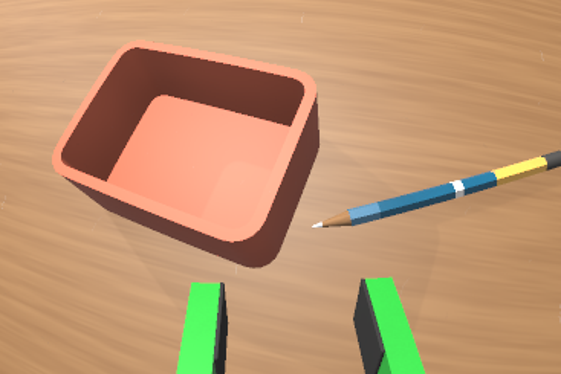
In this image, is the tray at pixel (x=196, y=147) less than 1.9in from the tips of the fingers?
1) No 2) Yes
Answer: 1) No
The pencil, left or right of the fingertips, and how much?
1) 2.9in to the left 2) 2.9in to the right
Answer: 2) 2.9in to the right
In the end effector's frame, where vertically is the pencil compared with the gripper's line of pointing, in inches?
Answer: 0.3in up.
How far is the pencil beyond where the jaws currently end, along the gripper axis?
1) 1.3in 2) 0.5in 3) 2.2in 4) 0.8in
Answer: 3) 2.2in
In this picture, the spot at pixel (x=17, y=177) is left of the gripper or right?
1) left 2) right
Answer: 1) left
